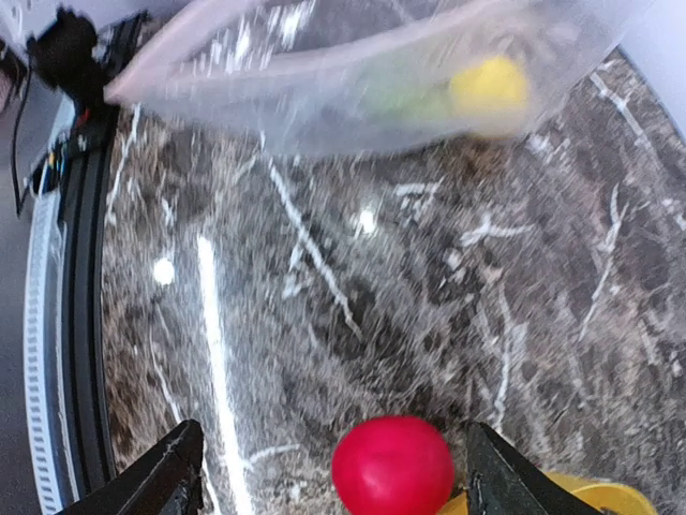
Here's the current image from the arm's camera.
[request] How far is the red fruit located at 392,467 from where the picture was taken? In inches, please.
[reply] About 7.2 inches.
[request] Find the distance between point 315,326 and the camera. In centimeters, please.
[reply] Estimated at 28.5 centimeters.
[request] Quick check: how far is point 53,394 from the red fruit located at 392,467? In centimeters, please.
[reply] Roughly 33.5 centimeters.
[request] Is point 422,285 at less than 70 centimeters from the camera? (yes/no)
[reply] Yes
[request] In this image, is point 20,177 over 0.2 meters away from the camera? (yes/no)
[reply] Yes
